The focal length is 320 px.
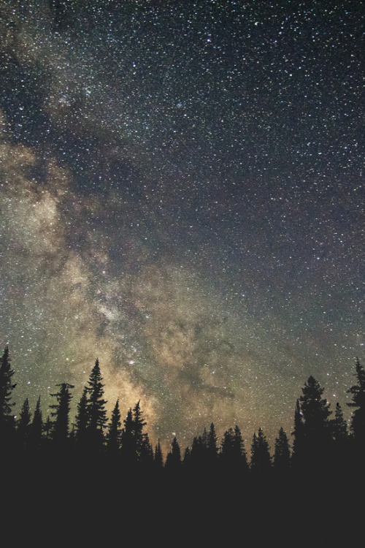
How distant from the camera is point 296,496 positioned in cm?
2447

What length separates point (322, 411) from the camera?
27375 mm

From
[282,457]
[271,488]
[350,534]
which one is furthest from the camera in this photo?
[282,457]

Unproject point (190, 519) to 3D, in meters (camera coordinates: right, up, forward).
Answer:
(0.81, -23.62, 31.11)

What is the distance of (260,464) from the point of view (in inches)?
1631

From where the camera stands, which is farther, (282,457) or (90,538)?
(282,457)

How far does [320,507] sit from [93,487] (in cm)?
1824

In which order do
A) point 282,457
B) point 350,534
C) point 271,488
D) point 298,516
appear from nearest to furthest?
point 350,534, point 298,516, point 271,488, point 282,457

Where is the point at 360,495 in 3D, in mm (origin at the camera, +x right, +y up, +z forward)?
(11394, -14096, 20594)

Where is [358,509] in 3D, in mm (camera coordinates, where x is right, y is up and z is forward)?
(10955, -14629, 20047)

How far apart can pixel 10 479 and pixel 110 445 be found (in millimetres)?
11195

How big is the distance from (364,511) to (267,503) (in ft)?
48.0

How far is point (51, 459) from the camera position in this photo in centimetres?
2741

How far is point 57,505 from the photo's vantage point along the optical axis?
24.9 meters

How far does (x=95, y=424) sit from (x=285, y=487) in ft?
60.4

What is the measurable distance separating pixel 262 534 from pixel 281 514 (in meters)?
2.54

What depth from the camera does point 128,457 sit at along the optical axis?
115ft

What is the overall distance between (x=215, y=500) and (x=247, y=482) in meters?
5.24

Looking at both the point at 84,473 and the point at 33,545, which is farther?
the point at 84,473

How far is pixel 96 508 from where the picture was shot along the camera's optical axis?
88.2 feet

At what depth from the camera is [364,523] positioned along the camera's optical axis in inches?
762

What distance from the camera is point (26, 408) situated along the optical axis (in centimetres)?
3997

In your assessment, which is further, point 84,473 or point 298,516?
point 84,473
